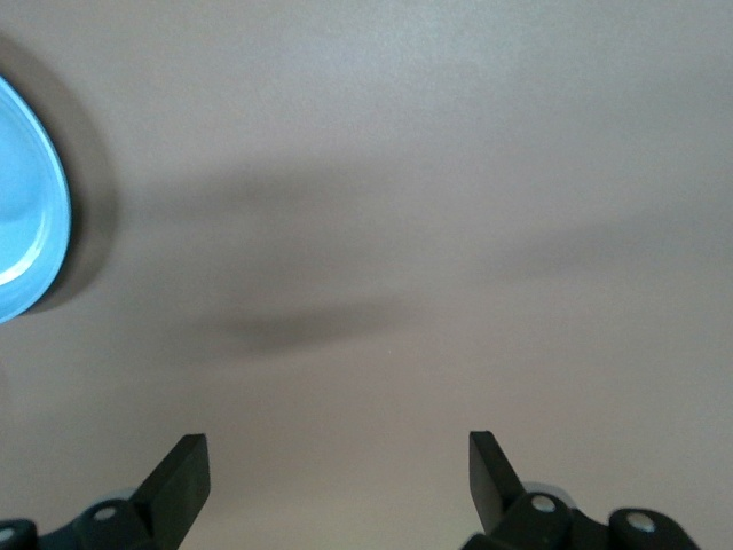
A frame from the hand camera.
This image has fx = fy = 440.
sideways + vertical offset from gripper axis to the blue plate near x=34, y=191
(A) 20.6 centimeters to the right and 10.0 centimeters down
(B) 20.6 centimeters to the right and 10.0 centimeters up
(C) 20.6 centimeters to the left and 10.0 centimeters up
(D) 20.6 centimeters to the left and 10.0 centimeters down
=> (C)
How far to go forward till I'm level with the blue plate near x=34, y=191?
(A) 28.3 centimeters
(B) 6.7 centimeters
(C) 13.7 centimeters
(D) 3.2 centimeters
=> (C)
